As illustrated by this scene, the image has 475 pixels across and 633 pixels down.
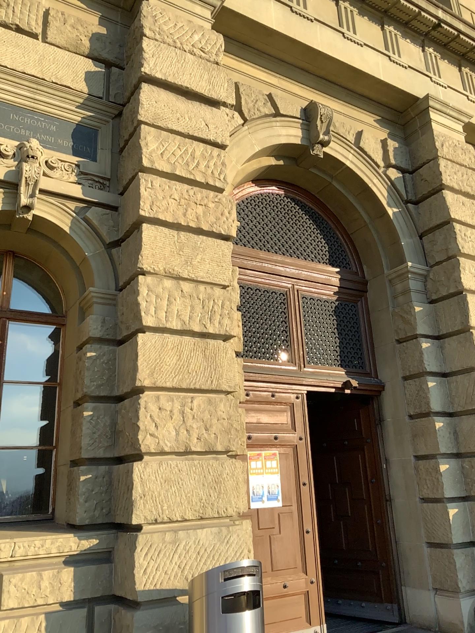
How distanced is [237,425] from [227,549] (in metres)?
0.97

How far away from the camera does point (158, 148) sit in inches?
195

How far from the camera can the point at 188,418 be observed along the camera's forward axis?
14.2 feet

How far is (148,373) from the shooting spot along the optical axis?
428cm

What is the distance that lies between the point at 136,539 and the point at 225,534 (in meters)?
0.75

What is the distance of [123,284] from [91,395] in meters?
1.00

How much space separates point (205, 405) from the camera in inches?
175

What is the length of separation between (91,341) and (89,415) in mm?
698

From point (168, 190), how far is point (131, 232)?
54 cm

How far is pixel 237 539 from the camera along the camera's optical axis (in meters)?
4.25

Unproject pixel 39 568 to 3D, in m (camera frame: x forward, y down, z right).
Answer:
(3.86, 1.90, -1.44)

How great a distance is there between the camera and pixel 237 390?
4605 mm

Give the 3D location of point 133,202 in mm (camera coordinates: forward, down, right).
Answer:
(4770, -969, -931)

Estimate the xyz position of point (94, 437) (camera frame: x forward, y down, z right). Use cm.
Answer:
(437, 106, -118)

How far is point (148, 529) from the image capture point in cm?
387

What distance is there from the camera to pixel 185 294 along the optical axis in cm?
467

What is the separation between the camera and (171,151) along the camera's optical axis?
4988mm

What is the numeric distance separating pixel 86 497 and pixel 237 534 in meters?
1.25
